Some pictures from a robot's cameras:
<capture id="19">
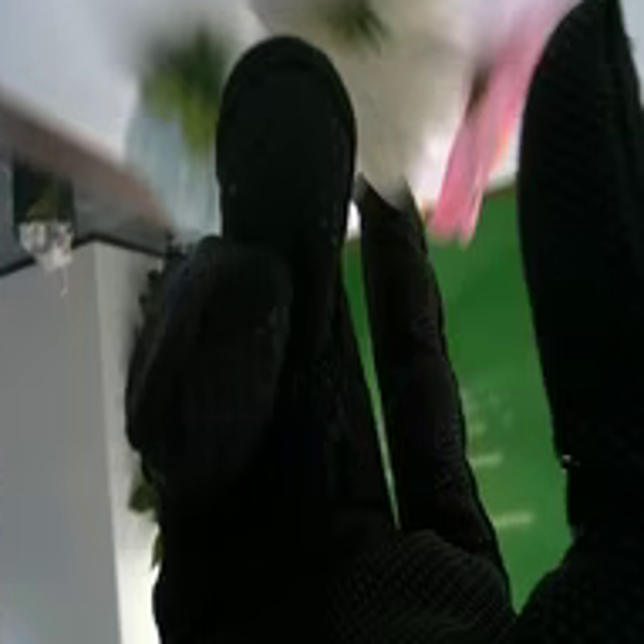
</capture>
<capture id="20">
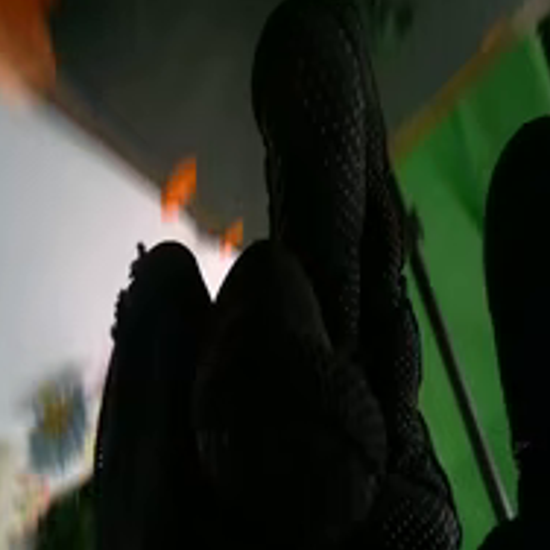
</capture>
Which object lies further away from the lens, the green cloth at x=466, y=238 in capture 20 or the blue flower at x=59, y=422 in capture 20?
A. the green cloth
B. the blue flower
A
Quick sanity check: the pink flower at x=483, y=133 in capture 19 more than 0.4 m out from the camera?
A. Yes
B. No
B
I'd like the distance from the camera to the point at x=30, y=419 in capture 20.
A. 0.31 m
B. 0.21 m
B
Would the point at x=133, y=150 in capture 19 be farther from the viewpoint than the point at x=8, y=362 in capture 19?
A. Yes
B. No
B
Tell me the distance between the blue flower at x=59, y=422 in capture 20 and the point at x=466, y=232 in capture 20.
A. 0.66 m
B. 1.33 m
B
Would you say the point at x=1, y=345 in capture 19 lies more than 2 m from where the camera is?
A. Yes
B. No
A
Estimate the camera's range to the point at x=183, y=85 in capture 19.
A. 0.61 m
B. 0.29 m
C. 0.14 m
C
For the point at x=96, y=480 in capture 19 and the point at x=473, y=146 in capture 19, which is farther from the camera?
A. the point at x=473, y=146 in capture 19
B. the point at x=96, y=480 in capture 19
B
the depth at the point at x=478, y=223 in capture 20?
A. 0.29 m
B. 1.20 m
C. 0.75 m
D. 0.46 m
B
